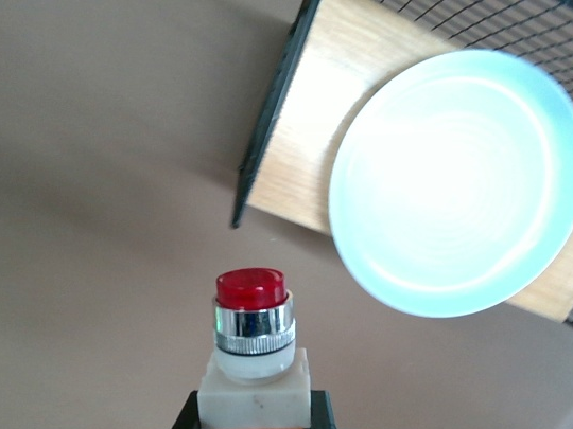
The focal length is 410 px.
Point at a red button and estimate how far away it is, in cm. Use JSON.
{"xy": [245, 288], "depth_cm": 12.6}
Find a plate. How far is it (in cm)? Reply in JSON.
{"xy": [457, 184], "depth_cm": 30.3}
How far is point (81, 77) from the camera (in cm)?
40.4
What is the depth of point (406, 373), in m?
0.544
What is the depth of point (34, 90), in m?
0.404
